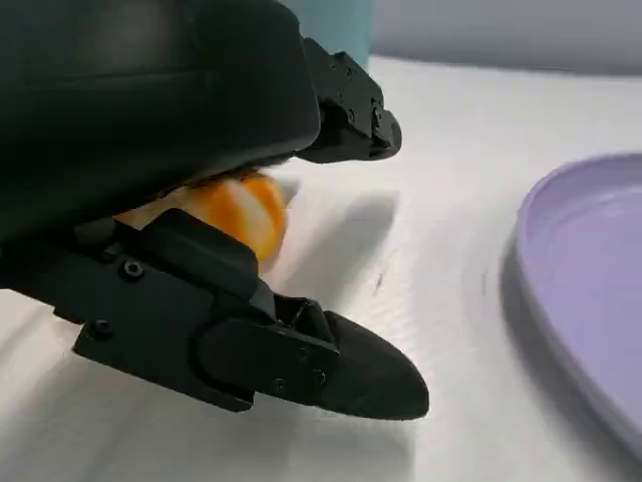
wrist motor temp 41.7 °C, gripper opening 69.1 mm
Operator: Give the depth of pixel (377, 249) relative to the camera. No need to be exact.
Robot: 20cm
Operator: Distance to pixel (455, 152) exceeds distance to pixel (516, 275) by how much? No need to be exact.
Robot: 8cm
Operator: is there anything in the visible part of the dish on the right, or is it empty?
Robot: Looks empty
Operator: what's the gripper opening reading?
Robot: 69.1 mm
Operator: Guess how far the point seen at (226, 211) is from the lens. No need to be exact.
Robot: 15cm
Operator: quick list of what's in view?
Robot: A black gripper, an orange-and-white object, part of a purple dish, and something teal at the back, all on a white surface.
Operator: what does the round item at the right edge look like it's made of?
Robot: Plastic, by the look of it
